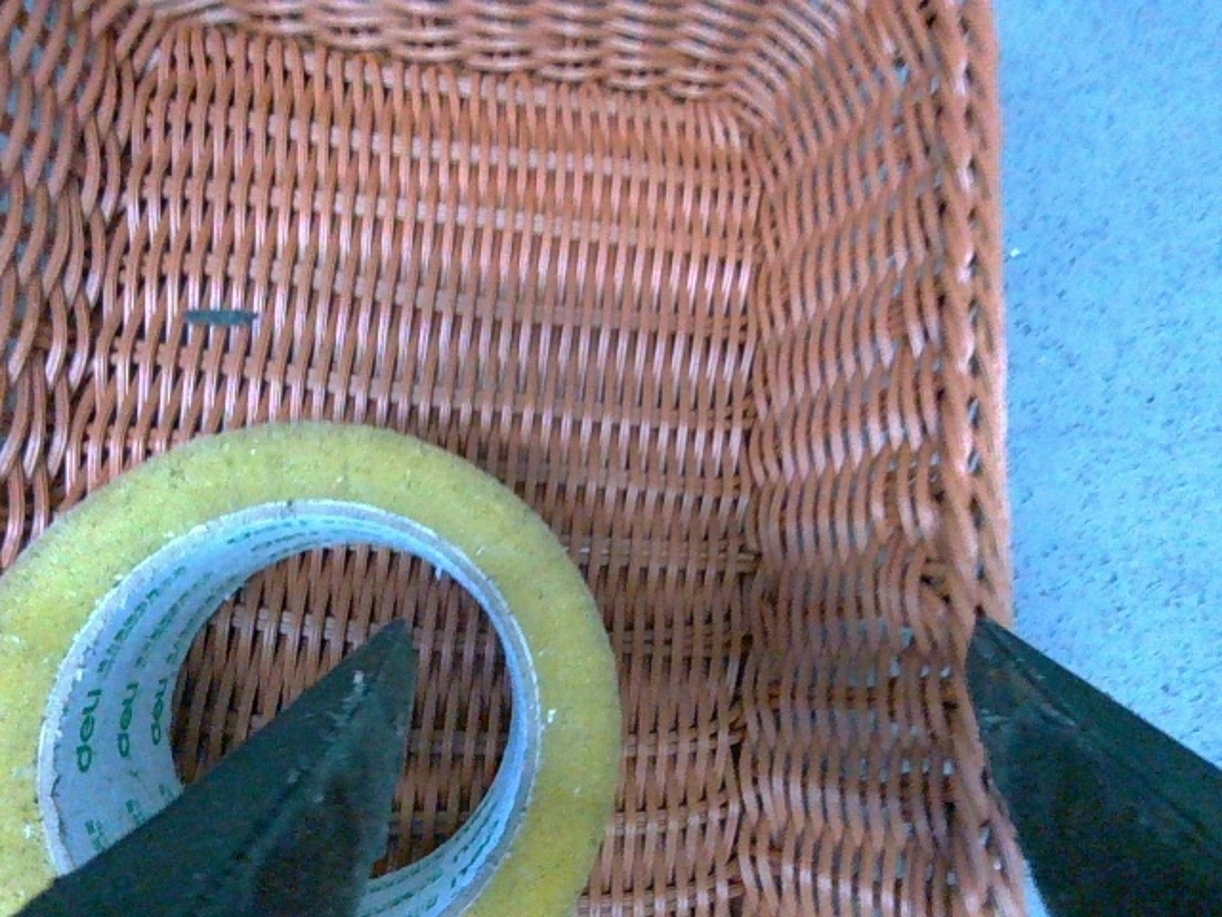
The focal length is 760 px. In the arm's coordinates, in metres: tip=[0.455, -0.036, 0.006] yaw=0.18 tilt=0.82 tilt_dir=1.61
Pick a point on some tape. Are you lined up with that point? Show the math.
Tape: at (554, 631)
Spot straight below the gripper: (620, 651)
Offset right in the picture ≈ -0.012 m
Offset up in the picture ≈ 0.003 m
Picture right, in the arm's axes = (cos(yaw), sin(yaw)) = (cos(0.18), sin(0.18)) = (0.984, 0.179)
Picture up, in the arm's axes = (-sin(yaw), cos(yaw)) = (-0.179, 0.984)
Move = offset right × picture right + offset up × picture up = -0.012 × (0.984, 0.179) + 0.003 × (-0.179, 0.984) = (-0.012, 0.001) m
Target = tip + move = (0.455, -0.036) + (-0.012, 0.001) = (0.443, -0.035) m
Distance to move = √((-0.012)² + 0.001²) = 0.012 m
Lined up (within 0.02 m)? 0.012 < 0.02, so yes
